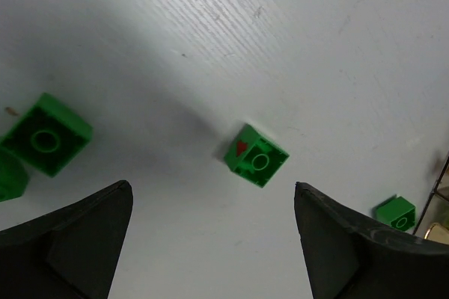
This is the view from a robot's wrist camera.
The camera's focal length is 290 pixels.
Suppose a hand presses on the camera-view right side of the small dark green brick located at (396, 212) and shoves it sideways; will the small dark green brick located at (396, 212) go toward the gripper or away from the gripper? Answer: toward the gripper
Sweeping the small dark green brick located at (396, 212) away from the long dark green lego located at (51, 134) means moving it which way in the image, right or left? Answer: right
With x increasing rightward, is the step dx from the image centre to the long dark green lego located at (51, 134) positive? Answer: no
